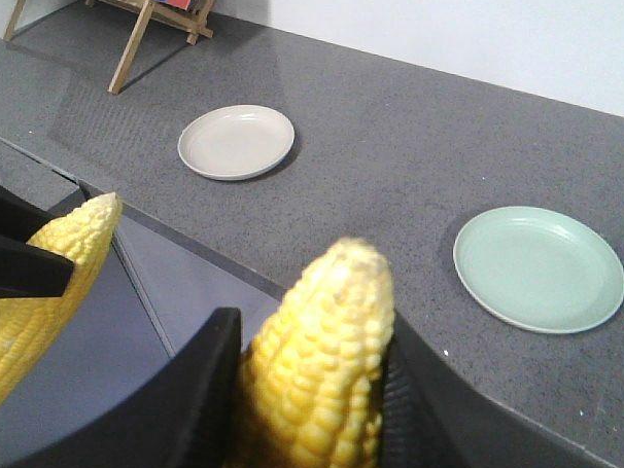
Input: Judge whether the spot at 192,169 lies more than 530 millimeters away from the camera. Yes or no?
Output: Yes
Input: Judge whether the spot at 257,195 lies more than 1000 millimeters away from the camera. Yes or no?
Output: No
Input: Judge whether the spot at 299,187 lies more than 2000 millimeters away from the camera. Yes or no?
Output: No
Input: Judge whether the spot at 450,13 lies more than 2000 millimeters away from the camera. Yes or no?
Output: No
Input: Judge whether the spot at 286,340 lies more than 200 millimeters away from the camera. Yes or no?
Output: No
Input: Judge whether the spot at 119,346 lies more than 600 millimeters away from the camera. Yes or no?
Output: Yes
